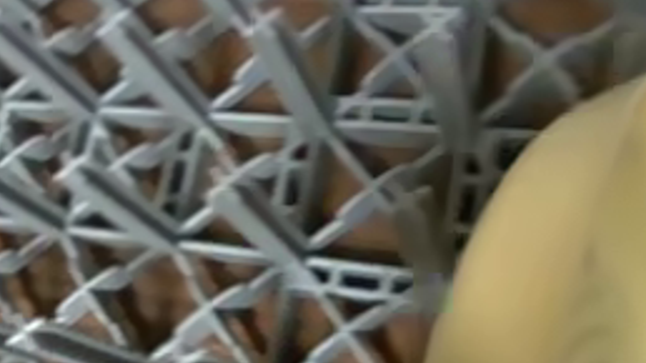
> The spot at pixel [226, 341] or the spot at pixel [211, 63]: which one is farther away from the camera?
spot at pixel [211, 63]
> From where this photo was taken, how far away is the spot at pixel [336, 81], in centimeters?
32.8
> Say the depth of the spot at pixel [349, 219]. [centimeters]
30.4
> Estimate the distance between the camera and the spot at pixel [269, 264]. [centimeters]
30.4
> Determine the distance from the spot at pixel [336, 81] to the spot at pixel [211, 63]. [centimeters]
5.7
